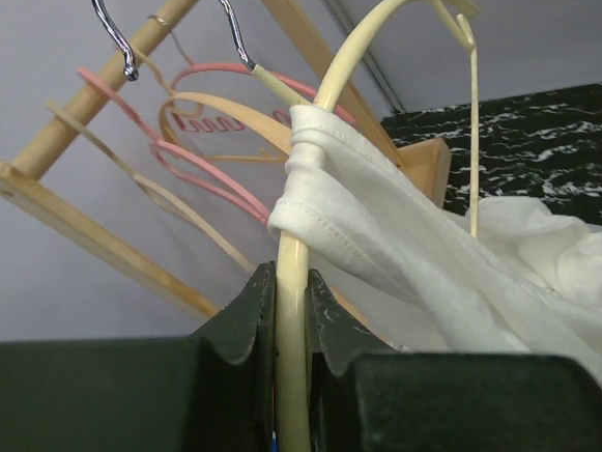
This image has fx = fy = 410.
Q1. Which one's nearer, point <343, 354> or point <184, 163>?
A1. Pretty sure it's point <343, 354>.

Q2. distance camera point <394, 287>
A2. 14.7 centimetres from the camera.

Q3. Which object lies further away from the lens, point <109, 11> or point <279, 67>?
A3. Farther: point <279, 67>

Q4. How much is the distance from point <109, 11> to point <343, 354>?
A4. It's about 79.2 centimetres.

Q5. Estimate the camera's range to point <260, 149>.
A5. Approximately 87.0 centimetres.

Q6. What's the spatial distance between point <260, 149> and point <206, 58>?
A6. The distance is about 20.9 centimetres.

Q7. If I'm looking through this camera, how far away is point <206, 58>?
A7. Looks like 79.4 centimetres.

